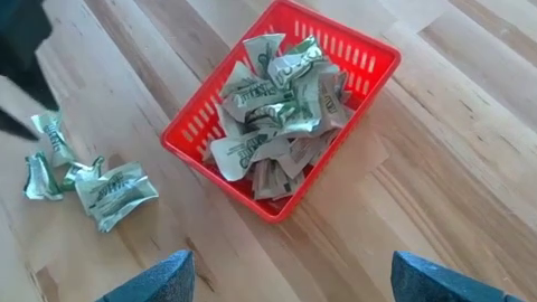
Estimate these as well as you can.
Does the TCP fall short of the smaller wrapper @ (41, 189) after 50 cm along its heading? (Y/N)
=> N.
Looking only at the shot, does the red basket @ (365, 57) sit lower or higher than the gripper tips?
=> Higher.
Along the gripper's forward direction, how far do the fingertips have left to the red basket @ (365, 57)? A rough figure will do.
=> 20 cm.
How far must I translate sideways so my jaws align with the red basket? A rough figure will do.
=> 7 cm to the right.
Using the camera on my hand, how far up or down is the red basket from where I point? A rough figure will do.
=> 6 cm up.
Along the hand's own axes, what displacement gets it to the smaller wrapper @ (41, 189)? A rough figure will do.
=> 22 cm to the left / 5 cm down / 22 cm forward.
